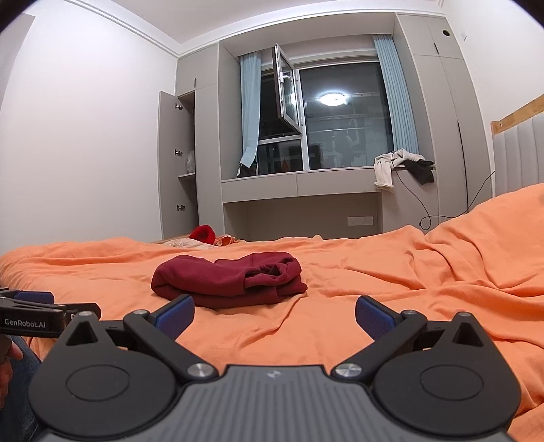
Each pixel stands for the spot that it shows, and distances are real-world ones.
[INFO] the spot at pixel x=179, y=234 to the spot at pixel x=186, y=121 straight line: 1.2 m.
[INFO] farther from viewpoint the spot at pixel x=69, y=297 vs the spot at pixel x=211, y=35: The spot at pixel x=211, y=35.
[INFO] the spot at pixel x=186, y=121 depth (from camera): 2.4 m.
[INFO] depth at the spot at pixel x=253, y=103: 2.4 m.
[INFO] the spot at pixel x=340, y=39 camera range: 2.0 m.
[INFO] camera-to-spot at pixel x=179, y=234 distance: 2.3 m.
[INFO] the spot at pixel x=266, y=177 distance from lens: 2.0 m.
